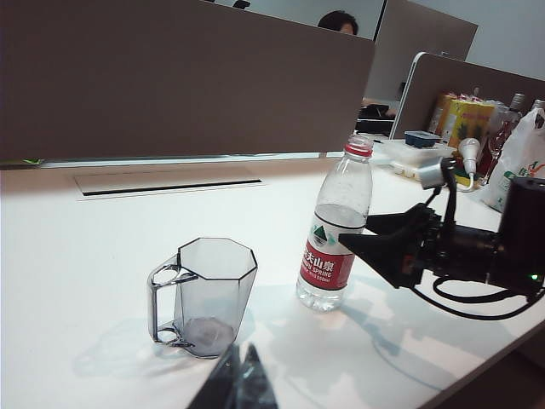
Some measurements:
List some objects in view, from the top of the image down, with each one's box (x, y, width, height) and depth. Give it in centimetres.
yellow carton: [427, 93, 29, 42]; 135.8 cm
white plastic bag: [482, 108, 63, 103]; 94.2 cm
white plastic container: [382, 140, 74, 27]; 115.8 cm
clear plastic mug: [147, 238, 110, 120]; 41.3 cm

